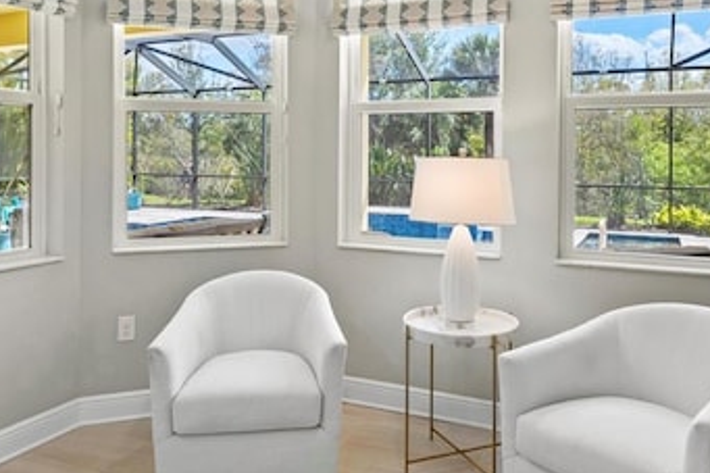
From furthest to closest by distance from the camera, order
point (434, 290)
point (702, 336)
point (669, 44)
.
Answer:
1. point (434, 290)
2. point (669, 44)
3. point (702, 336)

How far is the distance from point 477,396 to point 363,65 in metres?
1.69

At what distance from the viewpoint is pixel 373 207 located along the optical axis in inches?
141

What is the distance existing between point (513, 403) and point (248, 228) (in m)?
1.71

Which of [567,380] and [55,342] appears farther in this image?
[55,342]

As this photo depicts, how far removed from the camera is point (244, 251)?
11.6 ft

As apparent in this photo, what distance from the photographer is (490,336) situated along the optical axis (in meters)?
2.69

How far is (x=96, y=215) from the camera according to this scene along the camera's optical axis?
3.27 meters

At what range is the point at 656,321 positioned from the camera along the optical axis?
252cm

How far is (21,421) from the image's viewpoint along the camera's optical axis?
10.1 ft

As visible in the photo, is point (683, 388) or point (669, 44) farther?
point (669, 44)

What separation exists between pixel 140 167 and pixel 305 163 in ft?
2.63

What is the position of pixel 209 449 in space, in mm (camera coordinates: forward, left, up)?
(2571, 508, -732)

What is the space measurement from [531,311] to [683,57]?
1262 millimetres

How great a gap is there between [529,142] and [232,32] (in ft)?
5.05

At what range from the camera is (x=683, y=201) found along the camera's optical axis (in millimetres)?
2928

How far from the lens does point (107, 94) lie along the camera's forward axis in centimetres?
323

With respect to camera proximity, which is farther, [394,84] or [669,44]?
[394,84]

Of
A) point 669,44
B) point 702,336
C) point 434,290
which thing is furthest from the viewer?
point 434,290

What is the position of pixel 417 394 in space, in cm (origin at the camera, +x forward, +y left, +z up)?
(350, -30, -75)

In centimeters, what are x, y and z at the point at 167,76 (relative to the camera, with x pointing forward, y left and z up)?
(338, 91, 79)

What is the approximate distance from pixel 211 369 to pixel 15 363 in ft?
2.95

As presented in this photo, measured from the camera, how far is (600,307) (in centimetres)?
303
